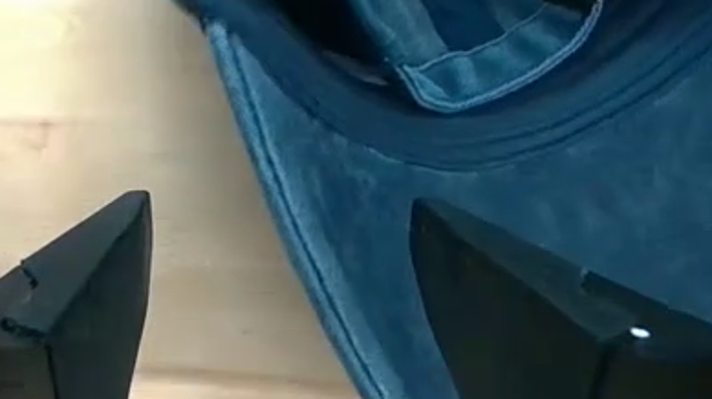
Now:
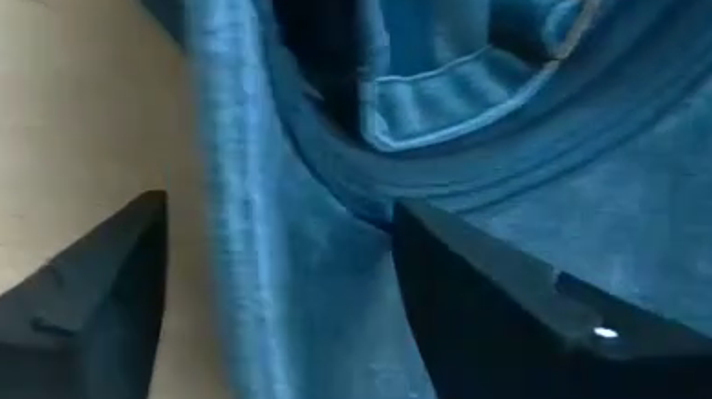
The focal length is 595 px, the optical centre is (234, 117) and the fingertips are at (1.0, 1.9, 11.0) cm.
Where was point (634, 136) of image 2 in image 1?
[711, 48]
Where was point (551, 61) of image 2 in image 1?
[595, 5]
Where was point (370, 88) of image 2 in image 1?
[401, 71]
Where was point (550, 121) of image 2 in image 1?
[619, 55]
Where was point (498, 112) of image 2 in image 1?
[555, 60]
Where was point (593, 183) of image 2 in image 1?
[680, 99]
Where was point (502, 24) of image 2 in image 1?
out of view
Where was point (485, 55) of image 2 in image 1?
[543, 13]
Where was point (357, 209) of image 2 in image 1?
[416, 161]
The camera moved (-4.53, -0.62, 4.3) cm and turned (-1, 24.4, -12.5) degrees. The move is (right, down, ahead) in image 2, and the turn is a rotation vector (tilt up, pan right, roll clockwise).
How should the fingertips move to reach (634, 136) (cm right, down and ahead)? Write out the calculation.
Same point in image 1: (711, 48)
Lens distortion: small
With the camera's turn undone = (711, 48) rotated by (1, -24.4, 12.5) degrees = (391, 112)
Disparity in x = 391 − 634 = -243 px
Pixels from centre = 391 − 234 = 157 px
Depth = (focal length × move right − pixels from centre × move ahead) ÷ disparity = (595 × (-4.53) − 157 × 4.3) ÷ (-243) = (-2695.35 − 675.1) ÷ (-243) = -3370.45 ÷ (-243) = 13.9 cm
Right of the camera ≈ 9.5 cm
Down from the camera ≈ 0.5 cm
Offset = (right, down, depth) − fingertips = (9.5, 0.5, 13.9) − (1.0, 1.9, 11.0) = (8.5, -1.4, 2.9) cm
If I closed now, would that point be between the fingertips? no
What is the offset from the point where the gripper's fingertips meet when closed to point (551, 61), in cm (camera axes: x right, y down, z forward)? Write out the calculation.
Same point in image 1: (595, 5)
Lens distortion: small
With the camera's turn undone = (595, 5) rotated by (1, -24.4, 12.5) degrees = (321, 55)
Disparity in x = 321 − 551 = -230 px
Pixels from centre = 321 − 234 = 87 px
Depth = (focal length × move right − pixels from centre × move ahead) ÷ disparity = (595 × (-4.53) − 87 × 4.3) ÷ (-230) = (-2695.35 − 374.1) ÷ (-230) = -3069.45 ÷ (-230) = 13.3 cm
Right of the camera = (x − centre x) × depth ÷ focal length = (551 − 234) × 13.3 ÷ 595 = 7.1 cm
Down from the camera = (y − centre y) × depth ÷ focal length = (61 − 117) × 13.3 ÷ 595 = -1.3 cm
Offset = (right, down, depth) − fingertips = (7.1, -1.3, 13.3) − (1.0, 1.9, 11.0) = (6.1, -3.2, 2.3) cm
If I closed now, would that point be between the fingertips? no
